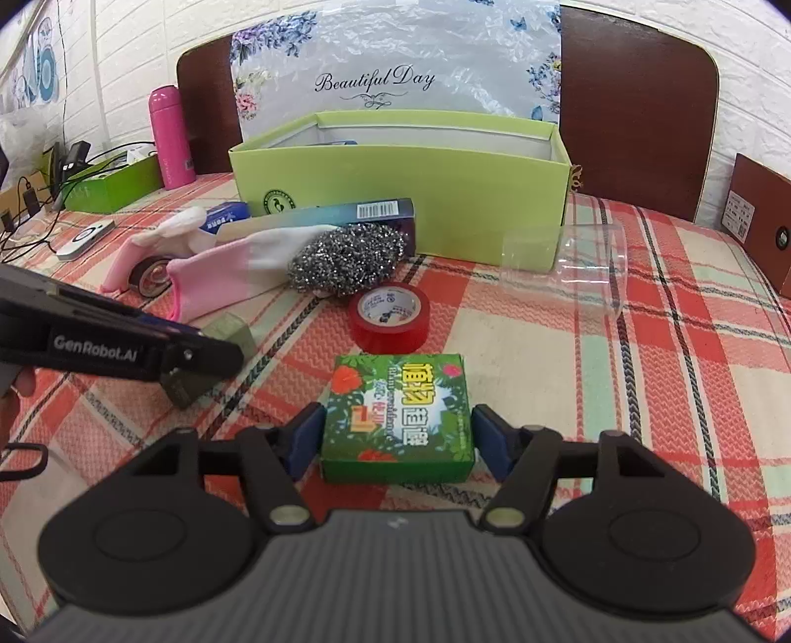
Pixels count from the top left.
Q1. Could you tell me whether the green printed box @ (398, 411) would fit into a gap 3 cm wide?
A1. No.

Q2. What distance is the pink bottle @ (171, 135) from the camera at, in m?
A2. It's roughly 0.492 m from the lens.

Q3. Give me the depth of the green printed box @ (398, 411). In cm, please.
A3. Around 13.4 cm.

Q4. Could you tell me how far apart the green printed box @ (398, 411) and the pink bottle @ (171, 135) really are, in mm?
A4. roughly 641 mm

